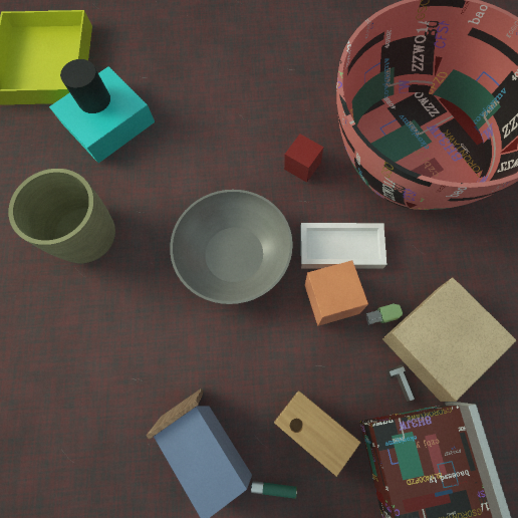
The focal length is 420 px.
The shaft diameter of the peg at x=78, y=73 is 0.038 metres.
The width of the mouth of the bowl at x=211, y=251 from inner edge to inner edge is 0.125 metres.
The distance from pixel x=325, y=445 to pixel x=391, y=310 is 0.157 metres.
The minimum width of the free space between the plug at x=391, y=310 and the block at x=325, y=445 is 0.104 metres.
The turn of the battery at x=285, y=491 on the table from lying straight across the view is 8 deg.
